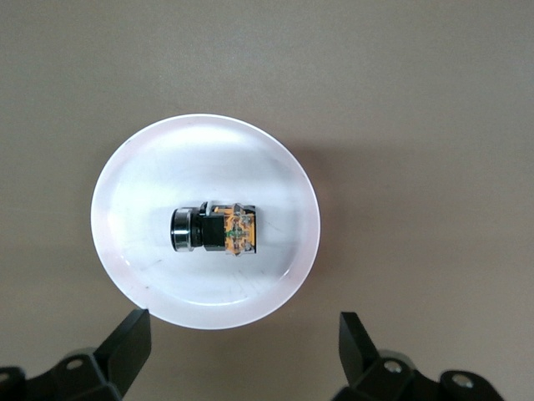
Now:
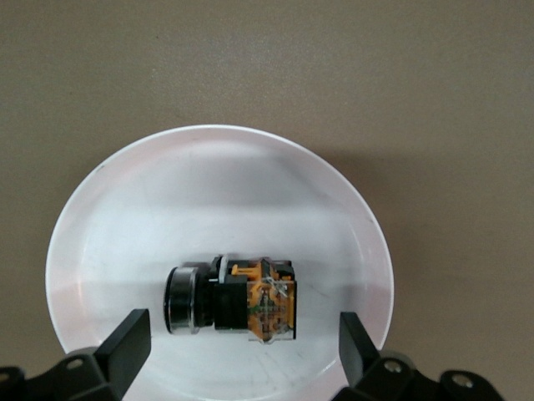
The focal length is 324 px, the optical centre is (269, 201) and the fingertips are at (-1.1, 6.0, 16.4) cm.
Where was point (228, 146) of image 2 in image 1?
[212, 128]
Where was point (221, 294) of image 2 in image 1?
[207, 222]
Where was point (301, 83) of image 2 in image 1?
[259, 86]
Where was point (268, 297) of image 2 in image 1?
[237, 225]
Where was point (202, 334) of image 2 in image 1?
[196, 251]
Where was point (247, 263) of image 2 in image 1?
[225, 206]
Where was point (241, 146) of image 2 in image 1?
[221, 128]
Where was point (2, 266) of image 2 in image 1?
[57, 212]
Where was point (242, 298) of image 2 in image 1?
[220, 225]
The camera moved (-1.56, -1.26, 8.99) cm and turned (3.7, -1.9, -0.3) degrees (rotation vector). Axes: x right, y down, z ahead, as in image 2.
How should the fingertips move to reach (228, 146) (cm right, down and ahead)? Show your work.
In image 1: (212, 128)
Lens distortion: small
Without the rotation = (212, 128) rotated by (-3.7, 1.9, 0.3) degrees = (224, 150)
Parallax in x = 224 - 228 = -4 px, too small to triangulate
Estimated depth ~ 16.7 cm
Right of the camera = (x - centre x) * depth / focal length = (228 - 269) * 16.7 / 324 = -2.1 cm
Down from the camera = (y - centre y) * depth / focal length = (146 - 201) * 16.7 / 324 = -2.8 cm
Offset = (right, down, depth) - fingertips = (-2.1, -2.8, 16.7) - (-1.1, 6.0, 16.4) = (-1.0, -8.8, 0.3) cm
Would the fingertips close on that exact spot? no
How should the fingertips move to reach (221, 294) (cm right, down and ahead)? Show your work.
In image 1: (207, 222)
Lens distortion: small
Without the rotation = (207, 222) rotated by (-3.7, 1.9, 0.3) degrees = (218, 243)
Parallax in y = 243 - 294 = -51 px
Pixels from centre = 243 - 201 = 42 px
Depth = (focal length * move down - pixels from centre * move ahead) / parallax = (324 * (-1.26) - 42 * 8.99) / (-51) = (-408.24 - 377.58) / (-51) = -785.82 / (-51) = 15.4 cm
Right of the camera = (x - centre x) * depth / focal length = (221 - 269) * 15.4 / 324 = -2.3 cm
Down from the camera = (y - centre y) * depth / focal length = (294 - 201) * 15.4 / 324 = 4.4 cm
Offset = (right, down, depth) - fingertips = (-2.3, 4.4, 15.4) - (-1.1, 6.0, 16.4) = (-1.2, -1.6, -1.0) cm
Would the fingertips close on that exact spot? maybe
